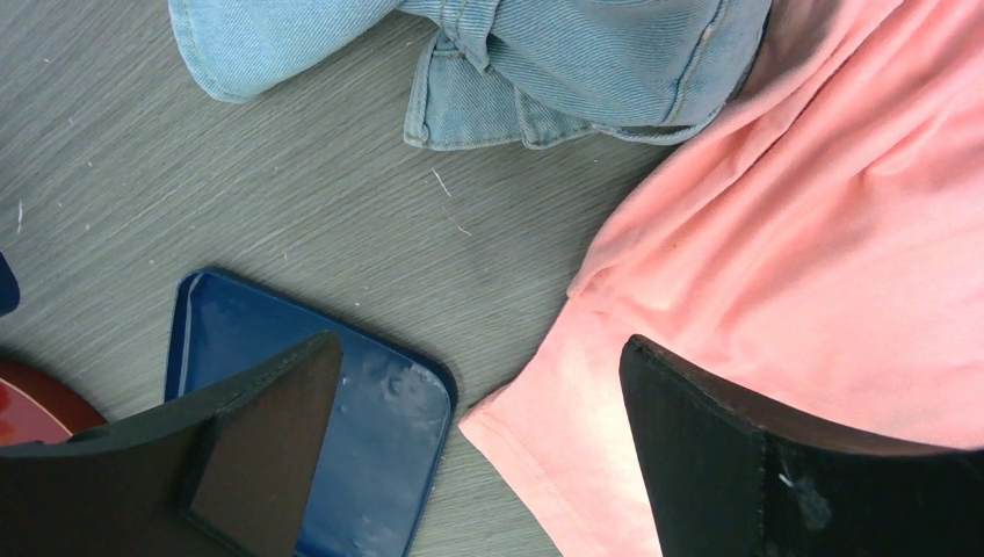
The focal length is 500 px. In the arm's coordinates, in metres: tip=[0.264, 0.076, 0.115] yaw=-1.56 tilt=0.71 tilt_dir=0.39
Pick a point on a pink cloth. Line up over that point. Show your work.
Pink cloth: at (787, 254)
Spot straight below the gripper: (544, 275)
Offset right in the picture ≈ 0.103 m
Offset up in the picture ≈ 0.017 m
Picture right, in the arm's axes = (cos(yaw), sin(yaw)) = (cos(-1.56), sin(-1.56)) = (0.011, -1.000)
Picture up, in the arm's axes = (-sin(yaw), cos(yaw)) = (1.000, 0.011)
Move = offset right * picture right + offset up * picture up = 0.103 * (0.011, -1.000) + 0.017 * (1.000, 0.011) = (0.018, -0.103) m
Goal = tip + move = (0.264, 0.076) + (0.018, -0.103) = (0.282, -0.027) m
Distance to move = sqrt(0.018^2 + (-0.103)^2) = 0.105 m
Lined up before the move (within 0.02 m)? 0.105 >= 0.02, so no
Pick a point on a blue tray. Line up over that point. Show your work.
Blue tray: at (237, 324)
Spot straight below the gripper: (544, 275)
Offset right in the picture ≈ -0.190 m
Offset up in the picture ≈ -0.041 m
Picture right, in the arm's axes = (cos(yaw), sin(yaw)) = (cos(-1.56), sin(-1.56)) = (0.011, -1.000)
Picture up, in the arm's axes = (-sin(yaw), cos(yaw)) = (1.000, 0.011)
Move = offset right * picture right + offset up * picture up = -0.190 * (0.011, -1.000) + (-0.041) * (1.000, 0.011) = (-0.043, 0.190) m
Goal = tip + move = (0.264, 0.076) + (-0.043, 0.190) = (0.221, 0.266) m
Distance to move = sqrt((-0.043)^2 + 0.190^2) = 0.195 m
Lined up before the move (within 0.02 m)? 0.195 >= 0.02, so no
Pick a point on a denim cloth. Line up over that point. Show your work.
Denim cloth: at (544, 72)
Spot straight below the gripper: (544, 275)
Offset right in the picture ≈ 0.008 m
Offset up in the picture ≈ 0.085 m
Picture right, in the arm's axes = (cos(yaw), sin(yaw)) = (cos(-1.56), sin(-1.56)) = (0.011, -1.000)
Picture up, in the arm's axes = (-sin(yaw), cos(yaw)) = (1.000, 0.011)
Move = offset right * picture right + offset up * picture up = 0.008 * (0.011, -1.000) + 0.085 * (1.000, 0.011) = (0.085, -0.007) m
Goal = tip + move = (0.264, 0.076) + (0.085, -0.007) = (0.349, 0.069) m
Distance to move = sqrt(0.085^2 + (-0.007)^2) = 0.085 m
Lined up before the move (within 0.02 m)? 0.085 >= 0.02, so no
